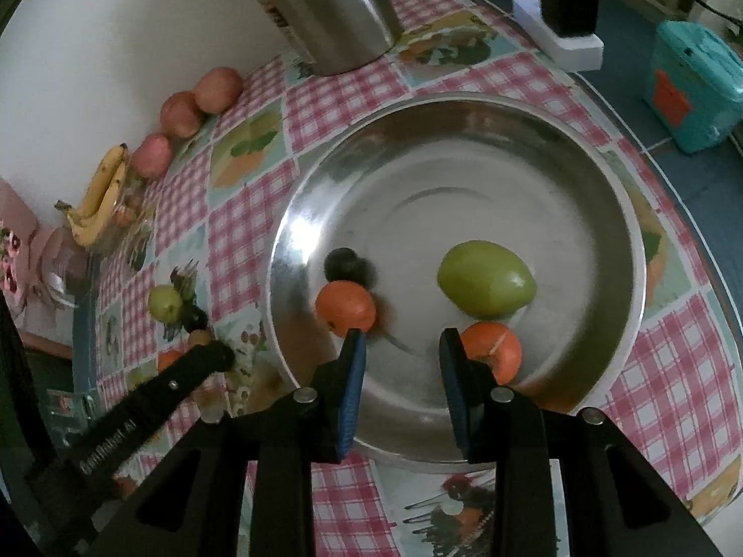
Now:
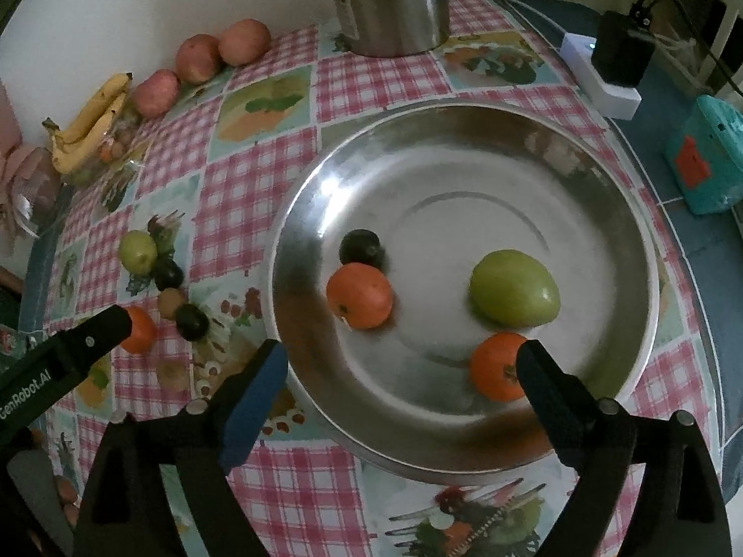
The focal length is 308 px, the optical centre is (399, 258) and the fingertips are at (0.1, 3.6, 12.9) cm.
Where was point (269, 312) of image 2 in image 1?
[272, 337]
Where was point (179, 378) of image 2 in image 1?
[217, 405]
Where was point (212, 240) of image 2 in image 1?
[225, 280]
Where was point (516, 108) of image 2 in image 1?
[465, 93]
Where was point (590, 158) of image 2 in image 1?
[547, 124]
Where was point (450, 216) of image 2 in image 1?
[421, 216]
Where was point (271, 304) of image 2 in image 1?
[273, 330]
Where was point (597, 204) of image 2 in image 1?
[566, 170]
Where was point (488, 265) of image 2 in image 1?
[449, 261]
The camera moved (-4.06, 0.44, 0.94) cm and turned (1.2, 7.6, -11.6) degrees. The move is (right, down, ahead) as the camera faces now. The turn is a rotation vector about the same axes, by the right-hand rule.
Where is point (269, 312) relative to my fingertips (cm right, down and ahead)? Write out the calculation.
Match in image 1: (272, 337)
Lens distortion: too large to triangulate
Depth by eye ≈ 15.4 cm
Right of the camera ≈ -7.0 cm
Down from the camera ≈ 2.9 cm
Offset = (right, down, depth) − fingertips = (-7.0, 2.9, 15.4) − (0.1, 3.6, 12.9) = (-7.1, -0.7, 2.5) cm
Between the fingers? no
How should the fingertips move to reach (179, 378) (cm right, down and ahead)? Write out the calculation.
Match in image 1: (217, 405)
Lens distortion: too large to triangulate
Depth by eye ≈ 16.3 cm
Right of the camera ≈ -15.4 cm
Down from the camera ≈ 8.4 cm
Offset = (right, down, depth) − fingertips = (-15.4, 8.4, 16.3) − (0.1, 3.6, 12.9) = (-15.5, 4.8, 3.4) cm
Between the fingers? no
